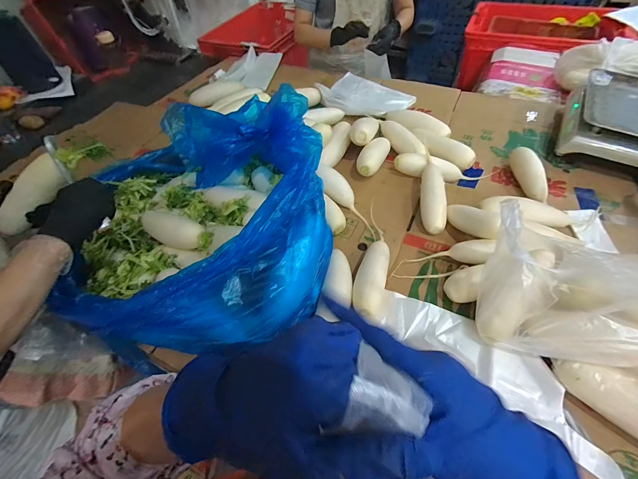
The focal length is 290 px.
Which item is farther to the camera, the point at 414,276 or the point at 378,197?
the point at 378,197

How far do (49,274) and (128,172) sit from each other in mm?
385

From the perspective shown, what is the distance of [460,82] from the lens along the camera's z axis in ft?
5.022

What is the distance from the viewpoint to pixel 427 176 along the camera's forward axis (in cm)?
71.2

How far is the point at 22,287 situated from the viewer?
40.0cm

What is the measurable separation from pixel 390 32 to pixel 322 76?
0.973 feet

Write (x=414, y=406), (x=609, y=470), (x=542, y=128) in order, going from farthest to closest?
1. (x=542, y=128)
2. (x=609, y=470)
3. (x=414, y=406)

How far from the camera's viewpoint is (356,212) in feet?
2.376

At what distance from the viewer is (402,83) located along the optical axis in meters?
1.142

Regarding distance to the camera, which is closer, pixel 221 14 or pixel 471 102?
pixel 471 102

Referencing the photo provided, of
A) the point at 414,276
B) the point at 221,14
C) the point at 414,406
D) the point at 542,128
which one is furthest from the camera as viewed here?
the point at 221,14

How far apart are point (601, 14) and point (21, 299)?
2.107 metres

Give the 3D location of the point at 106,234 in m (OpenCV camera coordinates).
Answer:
(-0.444, -0.010, 0.613)

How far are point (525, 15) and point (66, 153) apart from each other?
1.928 m

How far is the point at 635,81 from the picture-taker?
824 millimetres

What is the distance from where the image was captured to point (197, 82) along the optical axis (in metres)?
1.224

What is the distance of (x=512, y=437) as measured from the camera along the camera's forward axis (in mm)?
171

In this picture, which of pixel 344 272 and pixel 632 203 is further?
pixel 632 203

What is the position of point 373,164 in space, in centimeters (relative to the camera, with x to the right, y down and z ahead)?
(13.7, -19.1, 74.4)

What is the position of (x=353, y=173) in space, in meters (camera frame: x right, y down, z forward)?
(0.096, -0.185, 0.816)

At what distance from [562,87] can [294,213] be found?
1151mm

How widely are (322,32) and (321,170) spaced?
0.901 metres

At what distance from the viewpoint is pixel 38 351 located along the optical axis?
52.7 cm
